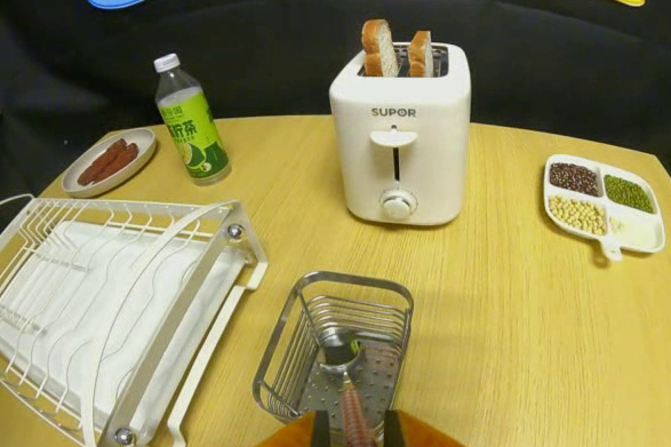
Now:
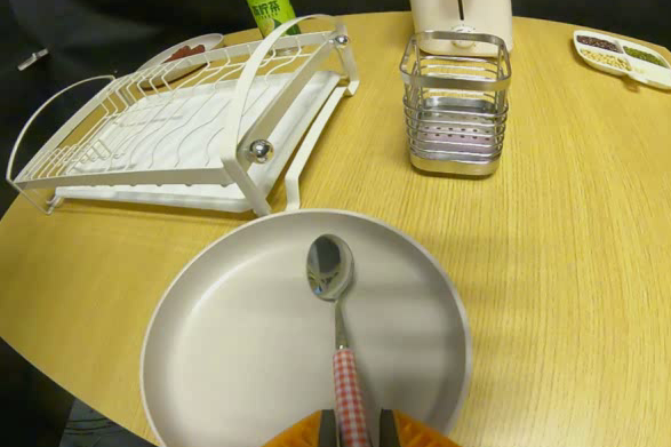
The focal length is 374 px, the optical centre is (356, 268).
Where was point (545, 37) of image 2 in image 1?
[511, 166]
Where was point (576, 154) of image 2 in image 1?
[493, 408]
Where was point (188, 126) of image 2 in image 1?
[93, 289]
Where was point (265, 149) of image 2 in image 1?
[130, 437]
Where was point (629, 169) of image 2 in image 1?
[554, 423]
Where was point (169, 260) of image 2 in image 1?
out of view
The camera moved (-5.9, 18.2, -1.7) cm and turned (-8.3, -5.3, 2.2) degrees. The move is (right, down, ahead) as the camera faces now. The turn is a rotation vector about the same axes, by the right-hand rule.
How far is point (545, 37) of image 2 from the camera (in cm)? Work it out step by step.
Same point in image 1: (511, 166)
Lens distortion: too large to triangulate
Depth ≈ 40.0 cm
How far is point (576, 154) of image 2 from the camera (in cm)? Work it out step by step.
Same point in image 1: (493, 408)
Lens distortion: too large to triangulate
Depth ≈ 25.7 cm
